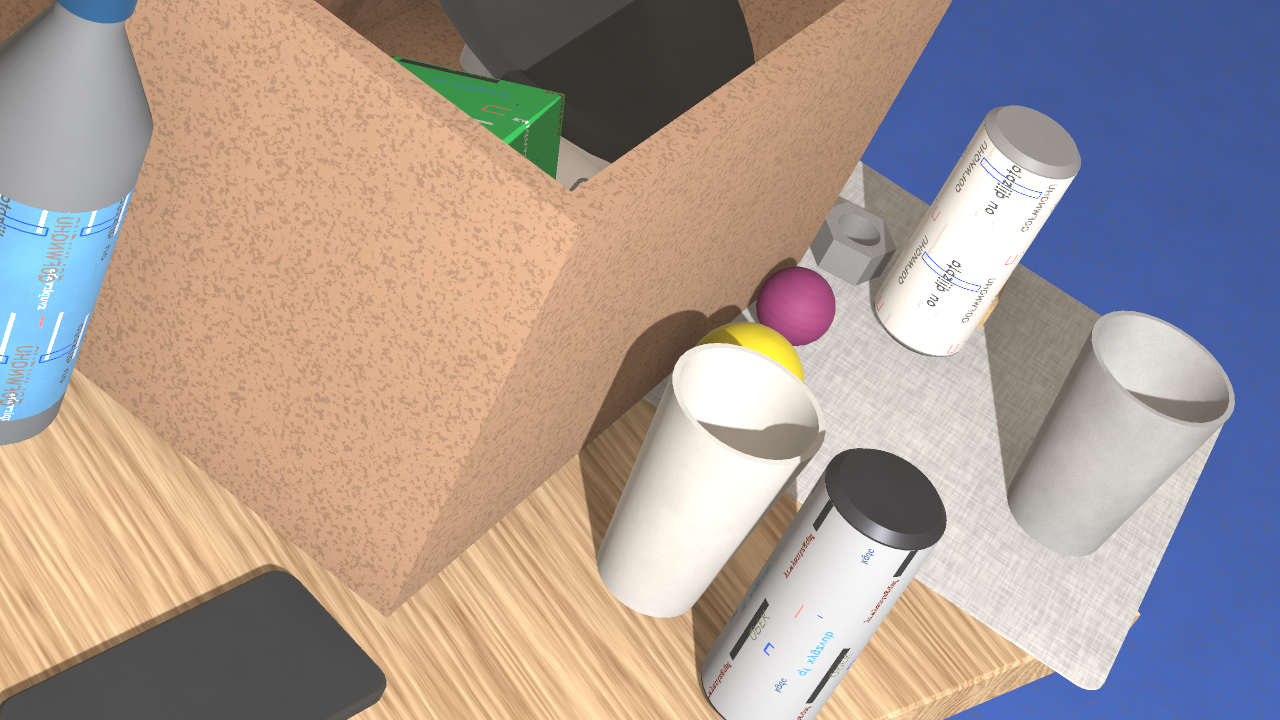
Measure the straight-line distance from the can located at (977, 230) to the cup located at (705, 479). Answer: About 28.3 centimeters
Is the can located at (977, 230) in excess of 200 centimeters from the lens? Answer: No
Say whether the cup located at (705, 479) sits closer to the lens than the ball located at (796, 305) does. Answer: Yes
